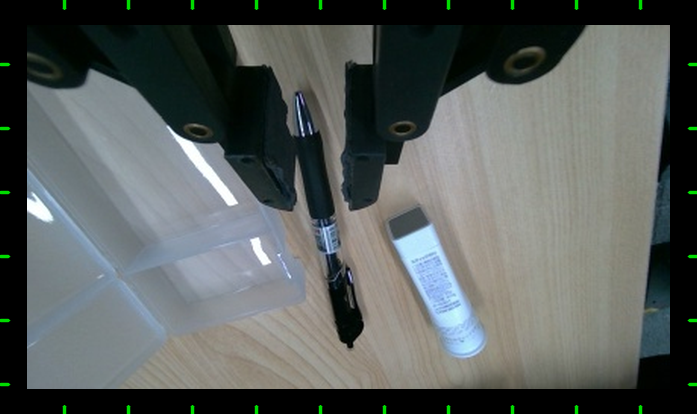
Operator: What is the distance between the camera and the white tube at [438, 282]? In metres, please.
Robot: Close to 0.157 m.
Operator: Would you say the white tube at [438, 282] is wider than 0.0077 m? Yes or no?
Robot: Yes.
